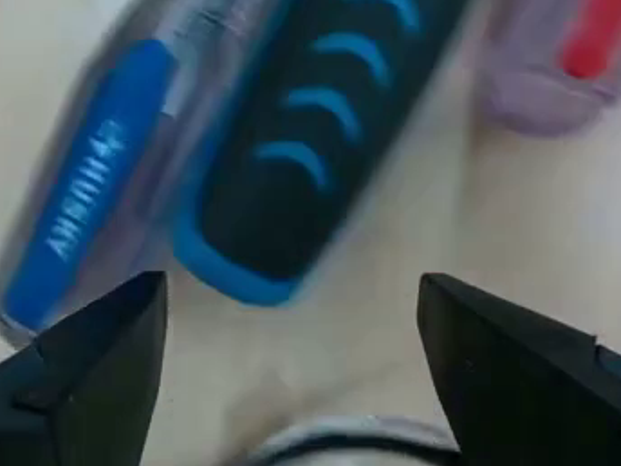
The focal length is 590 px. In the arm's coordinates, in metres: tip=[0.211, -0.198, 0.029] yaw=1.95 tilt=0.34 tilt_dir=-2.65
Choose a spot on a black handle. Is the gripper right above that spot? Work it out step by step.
Black handle: at (352, 49)
Spot straight below the gripper: (290, 298)
Error right in the image ≈ 0.010 m
Error up in the image ≈ 0.043 m
Image right, in the arm's axes = (cos(yaw), sin(yaw)) = (cos(1.95), sin(1.95)) = (-0.370, 0.929)
Image up, in the arm's axes = (-sin(yaw), cos(yaw)) = (-0.929, -0.370)
Move = error right * image right + error up * image up = 0.010 * (-0.370, 0.929) + 0.043 * (-0.929, -0.370) = (-0.044, -0.007) m
Goal = tip + move = (0.211, -0.198) + (-0.044, -0.007) = (0.167, -0.205) m
Length of the move = sqrt((-0.044)^2 + (-0.007)^2) = 0.045 m
Lined up (within 0.02 m)? 0.045 >= 0.02, so no
